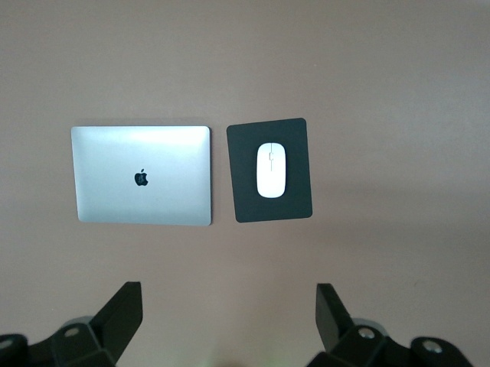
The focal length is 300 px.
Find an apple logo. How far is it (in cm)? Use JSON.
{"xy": [140, 177], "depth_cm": 63.5}
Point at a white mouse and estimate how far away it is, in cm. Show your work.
Location: (271, 153)
Edges: (271, 142), (271, 197)
Apparent size = 197 - 142 = 55 px
Physical size ≈ 11.3 cm
Distance from the camera = focal length × physical size / apparent size = 300 × 11.3 / 55 = 61.6 cm
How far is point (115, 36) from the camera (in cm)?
60.5
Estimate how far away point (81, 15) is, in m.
0.604
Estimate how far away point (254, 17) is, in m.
0.580
